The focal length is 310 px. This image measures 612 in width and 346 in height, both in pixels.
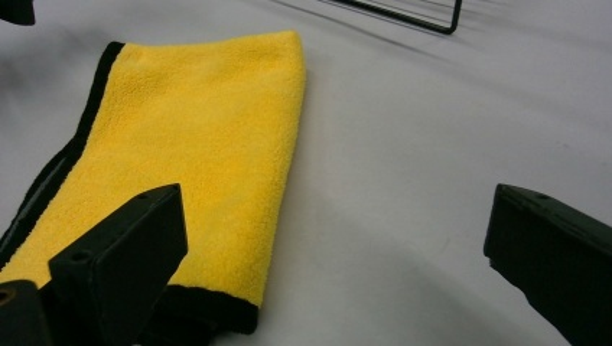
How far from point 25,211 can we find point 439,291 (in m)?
0.224

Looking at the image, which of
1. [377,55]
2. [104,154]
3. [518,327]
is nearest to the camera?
[518,327]

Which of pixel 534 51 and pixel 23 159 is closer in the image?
pixel 534 51

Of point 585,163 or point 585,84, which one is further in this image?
point 585,84

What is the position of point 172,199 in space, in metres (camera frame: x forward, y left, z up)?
(0.085, 0.036, -0.007)

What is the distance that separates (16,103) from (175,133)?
21.4 centimetres

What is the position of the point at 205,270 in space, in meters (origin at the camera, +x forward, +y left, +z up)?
(0.128, 0.040, -0.040)

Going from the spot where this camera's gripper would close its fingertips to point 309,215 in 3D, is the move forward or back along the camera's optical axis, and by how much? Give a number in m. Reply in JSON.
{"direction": "forward", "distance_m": 0.048}

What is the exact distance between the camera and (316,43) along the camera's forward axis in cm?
24.7

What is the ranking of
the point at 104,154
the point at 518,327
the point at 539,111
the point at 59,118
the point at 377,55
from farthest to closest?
1. the point at 59,118
2. the point at 377,55
3. the point at 104,154
4. the point at 539,111
5. the point at 518,327

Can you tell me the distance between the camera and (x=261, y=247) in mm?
136

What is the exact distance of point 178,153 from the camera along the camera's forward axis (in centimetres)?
18.0

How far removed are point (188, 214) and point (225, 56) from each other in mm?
119

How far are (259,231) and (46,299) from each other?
0.280 ft

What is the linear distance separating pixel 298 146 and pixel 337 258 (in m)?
0.074

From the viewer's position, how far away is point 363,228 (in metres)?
0.151

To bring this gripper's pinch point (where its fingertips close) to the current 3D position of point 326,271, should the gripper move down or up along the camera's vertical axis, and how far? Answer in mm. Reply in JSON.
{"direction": "down", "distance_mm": 36}

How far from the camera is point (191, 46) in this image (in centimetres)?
22.9

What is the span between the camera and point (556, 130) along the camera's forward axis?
0.160 metres

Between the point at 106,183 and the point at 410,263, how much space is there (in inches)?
6.53

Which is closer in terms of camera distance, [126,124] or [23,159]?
[126,124]

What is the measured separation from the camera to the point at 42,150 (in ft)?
0.780

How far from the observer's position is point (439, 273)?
0.434ft

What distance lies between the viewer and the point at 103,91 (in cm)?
21.2

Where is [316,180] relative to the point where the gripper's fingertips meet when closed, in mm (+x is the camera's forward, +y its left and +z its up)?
(60, 2, 4)

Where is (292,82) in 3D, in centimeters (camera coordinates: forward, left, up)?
(19.4, 0.8, 5.6)

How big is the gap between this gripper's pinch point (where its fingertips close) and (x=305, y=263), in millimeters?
49
